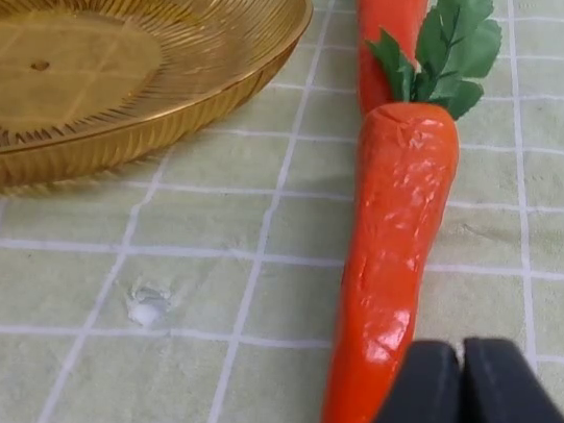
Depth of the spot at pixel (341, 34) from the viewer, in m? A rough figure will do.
0.48
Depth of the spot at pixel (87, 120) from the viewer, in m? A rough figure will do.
0.42
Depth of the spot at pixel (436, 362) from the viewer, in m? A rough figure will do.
0.11
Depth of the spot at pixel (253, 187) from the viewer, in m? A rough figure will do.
0.38
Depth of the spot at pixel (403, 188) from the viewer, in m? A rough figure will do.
0.32
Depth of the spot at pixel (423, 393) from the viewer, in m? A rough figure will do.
0.10
